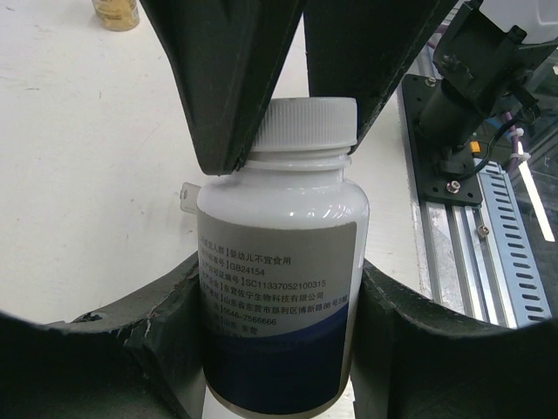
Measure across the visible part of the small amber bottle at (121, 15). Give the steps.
Real size ~ 4.7 cm
Edge pixels: (98, 15), (139, 15)
Size in the image = 139 - 98 = 41 px
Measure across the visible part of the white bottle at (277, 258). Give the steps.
Real size ~ 4.6 cm
Edge pixels: (199, 262), (364, 255)
Size in the image = sqrt((364 - 199)**2 + (262 - 255)**2) = 165 px
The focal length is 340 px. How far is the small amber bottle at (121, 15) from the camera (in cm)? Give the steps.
Distance from the camera = focal length * real size / size in the image = 340 * 4.7 / 41 = 39.0 cm
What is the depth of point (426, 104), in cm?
38.7
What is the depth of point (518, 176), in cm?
40.2
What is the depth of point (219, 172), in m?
0.083
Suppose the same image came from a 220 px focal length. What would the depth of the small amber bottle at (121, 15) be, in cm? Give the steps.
Distance from the camera = focal length * real size / size in the image = 220 * 4.7 / 41 = 25.2 cm
